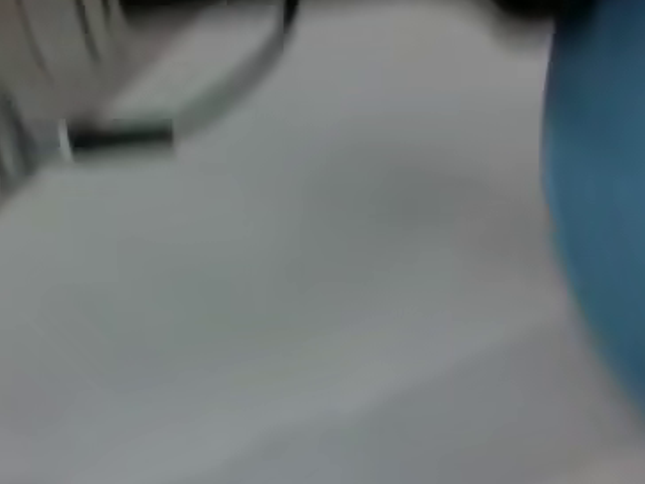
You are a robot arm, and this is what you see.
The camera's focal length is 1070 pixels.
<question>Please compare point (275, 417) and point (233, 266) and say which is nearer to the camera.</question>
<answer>point (275, 417)</answer>
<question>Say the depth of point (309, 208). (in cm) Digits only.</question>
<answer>50.5</answer>
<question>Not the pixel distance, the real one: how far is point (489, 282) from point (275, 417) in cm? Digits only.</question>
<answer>9.7</answer>
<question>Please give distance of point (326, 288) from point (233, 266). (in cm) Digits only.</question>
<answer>6.5</answer>
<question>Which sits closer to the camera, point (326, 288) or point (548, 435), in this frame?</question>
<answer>point (548, 435)</answer>
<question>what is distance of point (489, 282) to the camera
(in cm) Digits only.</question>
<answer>40.9</answer>
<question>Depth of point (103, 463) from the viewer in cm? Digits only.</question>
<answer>44.9</answer>
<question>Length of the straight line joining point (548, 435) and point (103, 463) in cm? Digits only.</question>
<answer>19.6</answer>
